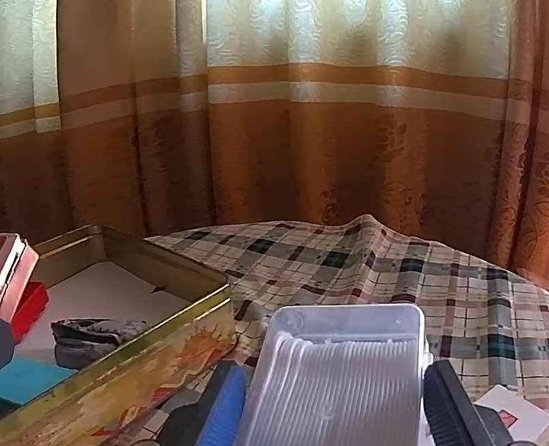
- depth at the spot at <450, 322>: 0.288m
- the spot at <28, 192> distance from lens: 0.974m
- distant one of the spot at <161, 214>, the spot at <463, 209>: the spot at <161, 214>
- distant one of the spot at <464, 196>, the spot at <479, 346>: the spot at <464, 196>
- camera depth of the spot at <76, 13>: 0.663m
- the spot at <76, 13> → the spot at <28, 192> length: 0.518m
